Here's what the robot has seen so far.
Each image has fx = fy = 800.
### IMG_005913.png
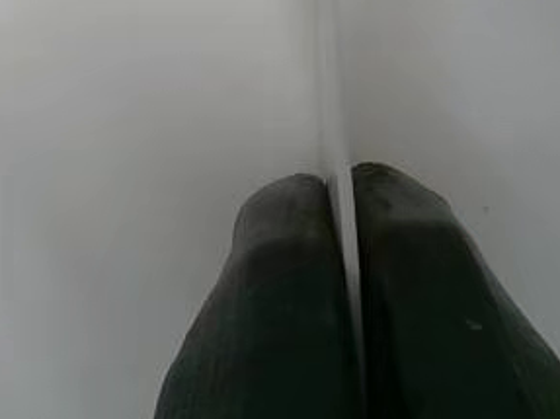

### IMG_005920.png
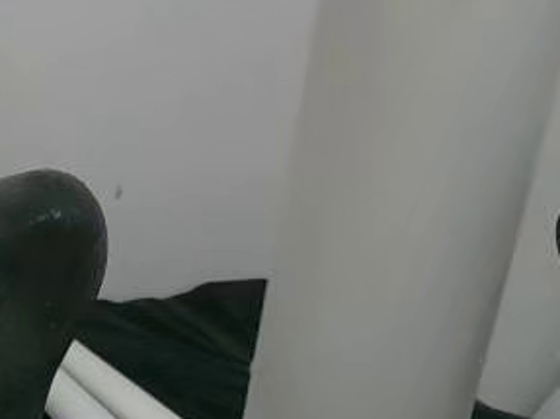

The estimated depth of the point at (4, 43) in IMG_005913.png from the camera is 12.4 cm.
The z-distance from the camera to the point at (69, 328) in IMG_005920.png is 9.0 cm.
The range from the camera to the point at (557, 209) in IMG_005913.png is 10.8 cm.
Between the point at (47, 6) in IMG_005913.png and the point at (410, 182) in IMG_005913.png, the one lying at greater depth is the point at (47, 6) in IMG_005913.png.
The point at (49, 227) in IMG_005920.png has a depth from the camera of 8.3 cm.
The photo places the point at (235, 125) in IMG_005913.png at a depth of 11.6 cm.
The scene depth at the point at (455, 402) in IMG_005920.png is 10.4 cm.
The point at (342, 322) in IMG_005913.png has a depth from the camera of 6.6 cm.
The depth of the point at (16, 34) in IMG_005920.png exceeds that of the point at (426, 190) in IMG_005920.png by 38.0 cm.
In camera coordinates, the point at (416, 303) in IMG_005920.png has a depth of 9.9 cm.
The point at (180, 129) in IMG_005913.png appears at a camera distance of 11.7 cm.
